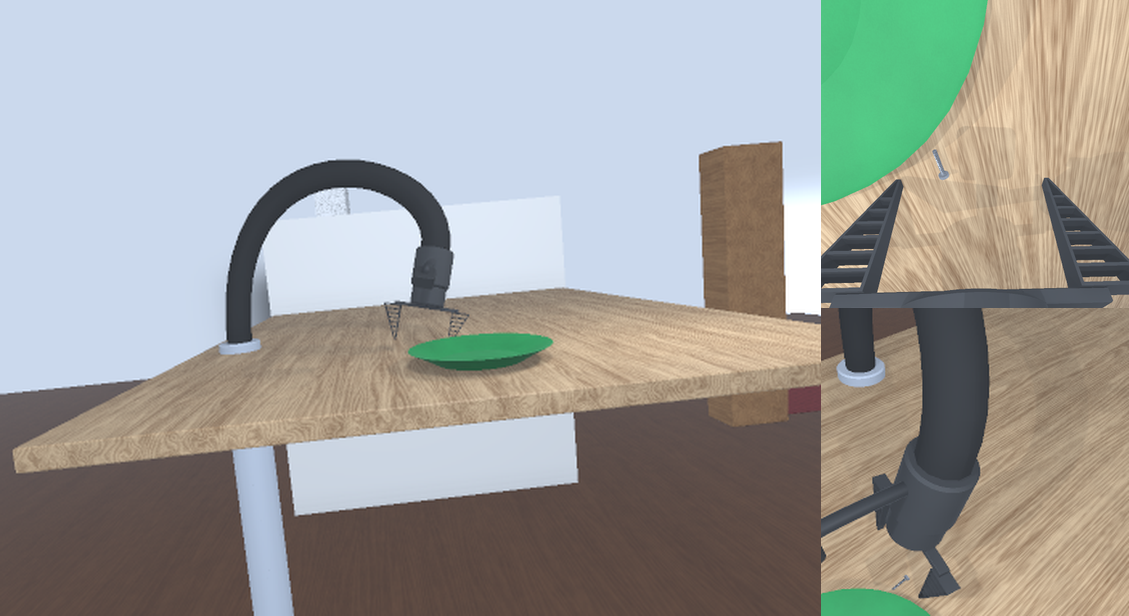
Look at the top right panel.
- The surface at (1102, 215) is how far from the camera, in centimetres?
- 23.7 centimetres
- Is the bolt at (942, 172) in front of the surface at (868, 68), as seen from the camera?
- Nope
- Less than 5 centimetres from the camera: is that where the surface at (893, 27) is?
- Nope
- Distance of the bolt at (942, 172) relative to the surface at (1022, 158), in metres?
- 0.062 metres
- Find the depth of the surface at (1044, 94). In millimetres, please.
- 143 millimetres
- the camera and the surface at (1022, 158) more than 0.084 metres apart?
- Yep
